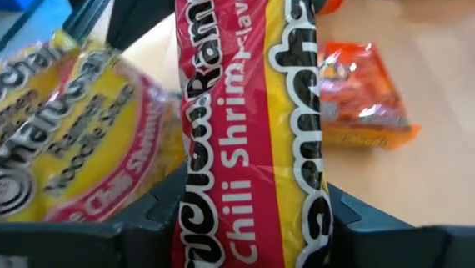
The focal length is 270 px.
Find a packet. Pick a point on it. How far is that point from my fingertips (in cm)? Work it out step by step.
Where the fingertips would meet: at (235, 167), depth ~ 11.0 cm
Packet: at (255, 213), depth ~ 6.1 cm
Forward = object depth - fingertip depth = 6.1 - 11.0 = -4.9 cm
Right of the fingertips ~ 0.0 cm
Down from the fingertips ~ 0.2 cm
Total distance = sqrt(forward**2 + right**2 + down**2) = sqrt((-4.9)**2 + 0.0**2 + 0.2**2) = 4.9 cm
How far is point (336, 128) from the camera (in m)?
0.21
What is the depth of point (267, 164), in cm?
6.3
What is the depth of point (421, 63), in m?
0.29
